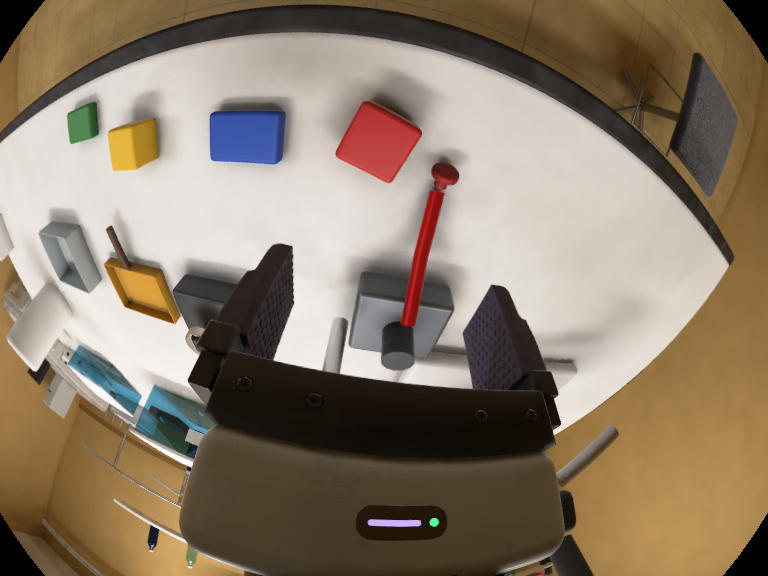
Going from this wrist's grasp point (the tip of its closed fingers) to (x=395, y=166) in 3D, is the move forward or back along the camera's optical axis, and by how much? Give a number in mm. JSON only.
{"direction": "forward", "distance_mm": 91}

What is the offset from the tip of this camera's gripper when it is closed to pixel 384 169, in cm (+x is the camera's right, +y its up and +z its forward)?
(-0.2, 11.0, 9.4)

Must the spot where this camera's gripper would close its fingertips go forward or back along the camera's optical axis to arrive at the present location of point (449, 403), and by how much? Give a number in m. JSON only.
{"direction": "back", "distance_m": 0.067}

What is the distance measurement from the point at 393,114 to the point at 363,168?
0.185ft

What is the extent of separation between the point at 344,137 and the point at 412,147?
60 mm

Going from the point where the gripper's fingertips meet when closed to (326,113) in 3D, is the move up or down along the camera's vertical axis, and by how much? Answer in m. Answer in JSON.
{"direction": "up", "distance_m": 0.182}

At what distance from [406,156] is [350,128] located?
0.181 feet

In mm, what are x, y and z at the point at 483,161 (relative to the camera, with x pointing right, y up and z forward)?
(109, 139, 258)

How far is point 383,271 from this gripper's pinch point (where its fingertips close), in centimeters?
23.3

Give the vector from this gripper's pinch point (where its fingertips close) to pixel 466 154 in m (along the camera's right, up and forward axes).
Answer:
(0.087, 0.147, 0.123)

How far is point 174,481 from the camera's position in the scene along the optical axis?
1.756m

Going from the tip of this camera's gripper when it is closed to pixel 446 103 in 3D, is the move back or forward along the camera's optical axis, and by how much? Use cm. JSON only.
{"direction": "forward", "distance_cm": 8.9}

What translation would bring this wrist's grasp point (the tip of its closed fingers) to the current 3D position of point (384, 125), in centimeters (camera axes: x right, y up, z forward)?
(-0.2, 14.1, 6.7)

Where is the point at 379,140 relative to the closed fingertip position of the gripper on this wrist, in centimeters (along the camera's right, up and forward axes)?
(-0.6, 13.0, 7.6)

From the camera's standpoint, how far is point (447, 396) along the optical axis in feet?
0.216

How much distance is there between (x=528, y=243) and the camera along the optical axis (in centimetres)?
32.2

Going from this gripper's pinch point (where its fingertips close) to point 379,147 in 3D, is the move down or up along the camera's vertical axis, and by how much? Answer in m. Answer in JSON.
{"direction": "up", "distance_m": 0.125}

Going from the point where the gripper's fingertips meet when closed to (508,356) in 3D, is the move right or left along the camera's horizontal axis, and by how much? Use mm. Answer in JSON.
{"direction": "right", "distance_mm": 47}

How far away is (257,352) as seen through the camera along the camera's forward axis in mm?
86

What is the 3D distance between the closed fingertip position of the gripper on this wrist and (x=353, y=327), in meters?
0.245
